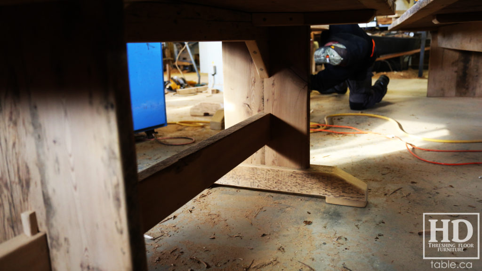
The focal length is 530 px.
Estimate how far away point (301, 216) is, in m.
2.178
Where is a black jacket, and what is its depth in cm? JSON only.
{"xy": [354, 57], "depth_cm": 343.0}
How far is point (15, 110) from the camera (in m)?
1.556
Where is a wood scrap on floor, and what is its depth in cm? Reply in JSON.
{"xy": [205, 109], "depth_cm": 386.4}
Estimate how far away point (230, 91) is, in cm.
239.8
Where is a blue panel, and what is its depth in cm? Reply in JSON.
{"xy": [146, 84], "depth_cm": 314.5}
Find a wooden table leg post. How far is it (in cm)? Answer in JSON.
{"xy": [284, 120], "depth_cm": 234.9}
